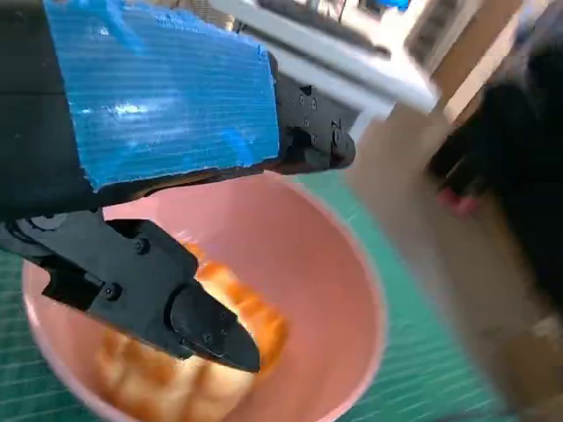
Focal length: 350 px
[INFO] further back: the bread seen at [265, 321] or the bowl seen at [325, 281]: the bowl
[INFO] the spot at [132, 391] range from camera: 155mm
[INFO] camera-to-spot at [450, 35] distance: 3576mm
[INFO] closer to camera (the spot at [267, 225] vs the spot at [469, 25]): the spot at [267, 225]
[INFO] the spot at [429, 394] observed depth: 294mm
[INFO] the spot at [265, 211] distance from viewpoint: 274mm
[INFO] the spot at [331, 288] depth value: 245mm
